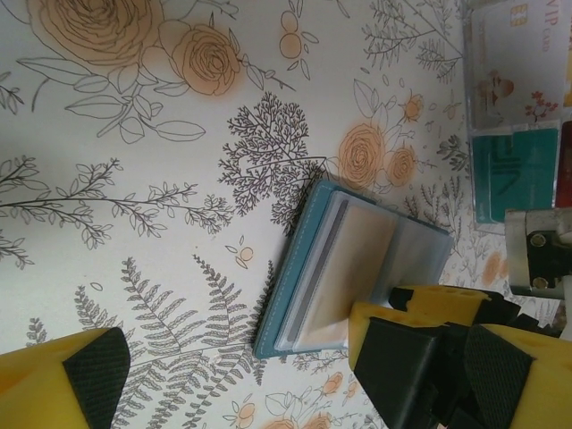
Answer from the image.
Question: which one closer to camera, the point at column 198, row 315 or the point at column 395, row 78?
Answer: the point at column 198, row 315

Question: Would the point at column 238, row 54 be more than 87 mm from the camera in this shot? Reply YES or NO.
Answer: YES

Question: Tell me the distance between the camera and the point at column 105, row 172. (in millimeters) Roughly is fine.
Answer: 129 mm

Question: The point at column 470, row 317: more than 500 mm from the lens or not? Reply YES or NO.
Answer: NO

Question: How far away from the viewer does the point at column 207, row 342 sit? (in millimeters) Roughly is fine.
Answer: 175 mm

Question: Does the point at column 148, row 76 sit beyond the 300 mm mark from the camera? Reply YES or NO.
Answer: NO

Question: How far does the point at column 198, row 315 sit from the point at column 395, row 78? (in millimeters) Roughly is fine.
Answer: 176 mm

